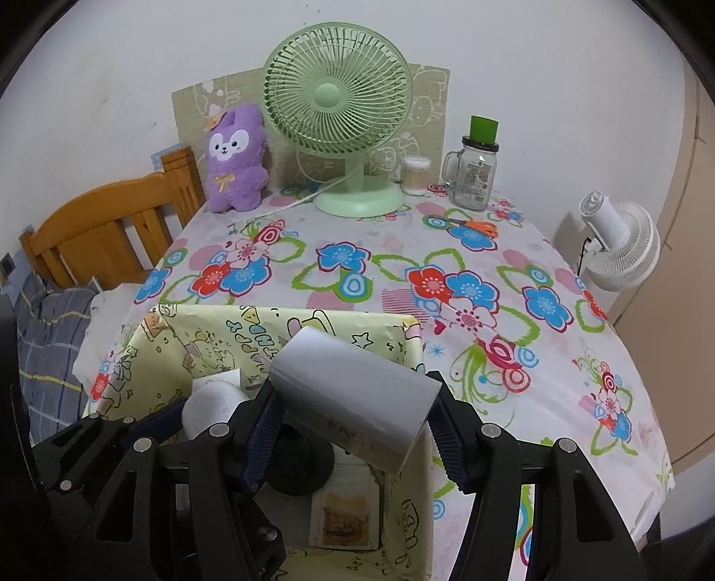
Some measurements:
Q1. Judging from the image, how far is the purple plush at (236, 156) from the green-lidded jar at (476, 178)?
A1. 0.448 metres.

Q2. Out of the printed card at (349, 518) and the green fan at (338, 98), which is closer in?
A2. The printed card.

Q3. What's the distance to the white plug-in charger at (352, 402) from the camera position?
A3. 0.080 metres.

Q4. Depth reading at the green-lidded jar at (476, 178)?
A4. 0.439 metres.

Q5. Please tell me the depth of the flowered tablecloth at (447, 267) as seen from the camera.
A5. 0.354 metres.

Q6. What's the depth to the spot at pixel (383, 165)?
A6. 0.551 metres.

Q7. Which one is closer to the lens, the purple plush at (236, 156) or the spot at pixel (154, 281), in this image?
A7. The spot at pixel (154, 281).

